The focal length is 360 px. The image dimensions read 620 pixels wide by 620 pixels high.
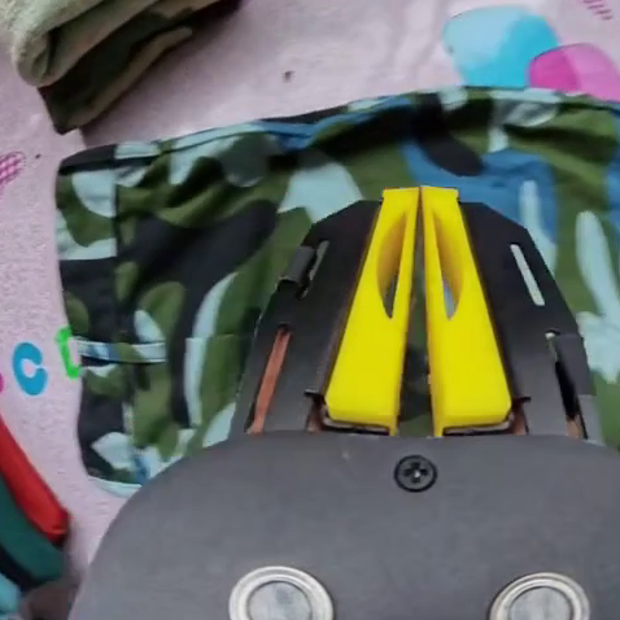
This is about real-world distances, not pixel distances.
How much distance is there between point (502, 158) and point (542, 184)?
4.2cm

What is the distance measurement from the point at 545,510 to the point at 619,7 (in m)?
0.571

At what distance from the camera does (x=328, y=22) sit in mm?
267

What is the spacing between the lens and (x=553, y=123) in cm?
22.3

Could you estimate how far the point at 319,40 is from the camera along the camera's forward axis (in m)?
0.268

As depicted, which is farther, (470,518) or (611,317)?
(611,317)

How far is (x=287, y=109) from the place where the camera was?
0.891ft

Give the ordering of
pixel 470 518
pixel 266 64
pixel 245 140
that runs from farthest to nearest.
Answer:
pixel 266 64, pixel 245 140, pixel 470 518

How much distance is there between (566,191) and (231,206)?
10.70 inches

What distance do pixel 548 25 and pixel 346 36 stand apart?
0.765 ft

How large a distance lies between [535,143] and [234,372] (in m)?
0.291

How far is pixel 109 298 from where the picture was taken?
0.254 m

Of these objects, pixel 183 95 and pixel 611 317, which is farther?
pixel 183 95

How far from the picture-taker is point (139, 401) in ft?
0.823

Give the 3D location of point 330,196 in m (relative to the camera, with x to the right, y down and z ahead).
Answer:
(0.013, -0.083, 0.260)

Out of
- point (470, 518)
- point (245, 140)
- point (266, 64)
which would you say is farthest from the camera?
point (266, 64)

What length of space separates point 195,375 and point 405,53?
0.315m

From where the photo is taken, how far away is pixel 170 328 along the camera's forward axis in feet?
0.832

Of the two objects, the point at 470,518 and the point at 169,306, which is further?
the point at 169,306

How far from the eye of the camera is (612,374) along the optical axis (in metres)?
0.231

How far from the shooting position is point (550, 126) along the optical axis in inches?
8.83

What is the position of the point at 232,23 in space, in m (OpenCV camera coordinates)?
(-0.090, -0.258, 0.274)

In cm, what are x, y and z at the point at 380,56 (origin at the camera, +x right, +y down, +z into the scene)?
(5.5, -22.2, 26.4)
